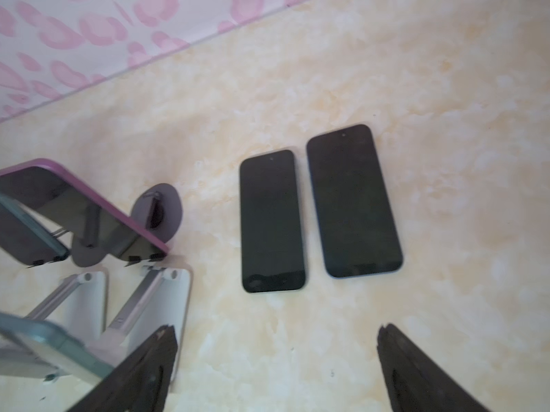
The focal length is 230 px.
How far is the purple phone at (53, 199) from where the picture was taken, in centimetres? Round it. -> 19 centimetres.
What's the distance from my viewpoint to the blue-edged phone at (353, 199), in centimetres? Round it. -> 23 centimetres.
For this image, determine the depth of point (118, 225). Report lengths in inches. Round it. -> 9 inches.
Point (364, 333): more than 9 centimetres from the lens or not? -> Yes.
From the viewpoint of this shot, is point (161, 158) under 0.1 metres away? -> No.
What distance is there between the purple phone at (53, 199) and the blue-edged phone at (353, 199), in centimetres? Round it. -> 27 centimetres.
